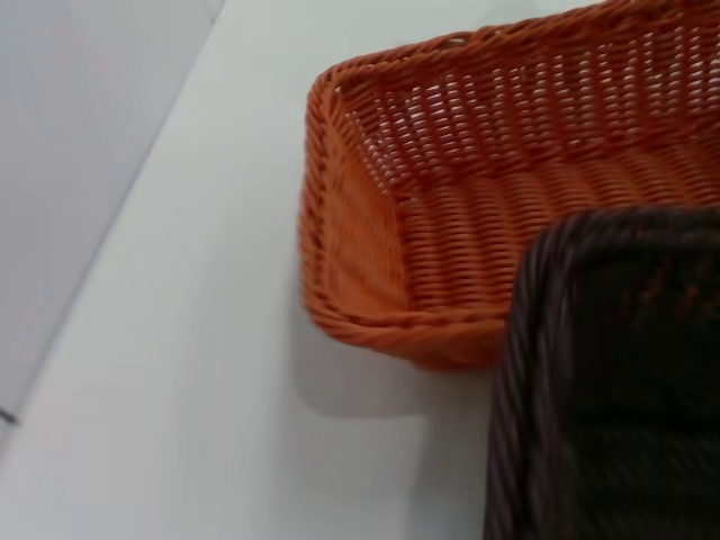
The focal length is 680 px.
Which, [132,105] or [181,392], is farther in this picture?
[132,105]

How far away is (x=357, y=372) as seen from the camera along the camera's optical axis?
399mm

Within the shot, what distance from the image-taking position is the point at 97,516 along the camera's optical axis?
0.38 metres

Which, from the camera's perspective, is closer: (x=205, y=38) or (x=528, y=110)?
(x=528, y=110)

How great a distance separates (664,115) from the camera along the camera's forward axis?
446 millimetres

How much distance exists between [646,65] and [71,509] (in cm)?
43.2

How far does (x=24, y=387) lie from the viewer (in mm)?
448

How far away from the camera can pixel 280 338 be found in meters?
0.43

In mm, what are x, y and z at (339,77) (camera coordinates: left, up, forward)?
(9, 127, 445)

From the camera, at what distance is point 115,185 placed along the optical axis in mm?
535

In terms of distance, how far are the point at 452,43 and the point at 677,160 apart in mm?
162

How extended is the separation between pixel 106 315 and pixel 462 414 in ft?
0.85

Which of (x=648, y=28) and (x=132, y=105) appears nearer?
(x=648, y=28)

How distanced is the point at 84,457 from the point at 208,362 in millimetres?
89

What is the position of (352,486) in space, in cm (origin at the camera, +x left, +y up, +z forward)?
(0.0, -11.0, 35.5)

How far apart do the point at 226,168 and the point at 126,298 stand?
0.13m

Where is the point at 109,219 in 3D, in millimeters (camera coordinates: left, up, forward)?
(187, 41, 530)

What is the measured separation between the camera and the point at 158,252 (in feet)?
1.65

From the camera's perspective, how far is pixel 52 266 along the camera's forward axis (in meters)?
0.47

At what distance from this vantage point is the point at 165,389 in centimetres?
42.3

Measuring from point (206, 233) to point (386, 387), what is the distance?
19.5cm
